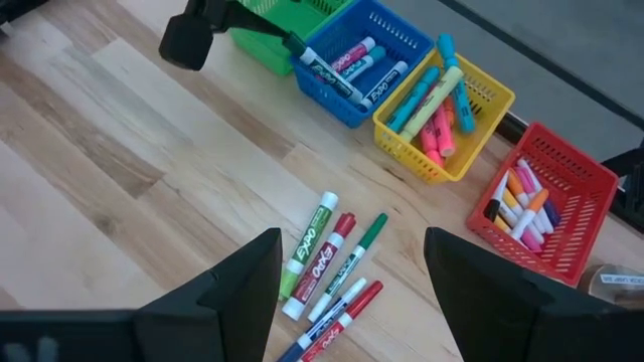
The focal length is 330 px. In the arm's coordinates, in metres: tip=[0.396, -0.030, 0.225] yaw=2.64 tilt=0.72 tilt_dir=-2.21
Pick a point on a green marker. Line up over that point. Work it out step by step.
Green marker: at (367, 239)
Where the gripper would land: (304, 282)
Gap right in the image ≈ 0.067 m
Gap up in the image ≈ 0.045 m
Image right, in the arm's axes = (cos(yaw), sin(yaw)) = (cos(2.64), sin(2.64)) = (-0.877, 0.481)
Image up, in the arm's axes = (-sin(yaw), cos(yaw)) = (-0.481, -0.877)
Move = gap right × image right + gap up × image up = 0.067 × (-0.877, 0.481) + 0.045 × (-0.481, -0.877) = (-0.080, -0.007) m
New position = tip + move = (0.396, -0.030) + (-0.080, -0.007) = (0.316, -0.037) m
Length of the move = √((-0.080)² + (-0.007)²) = 0.080 m
Lined up already (within 0.02 m)? 0.080 ≥ 0.02, so no
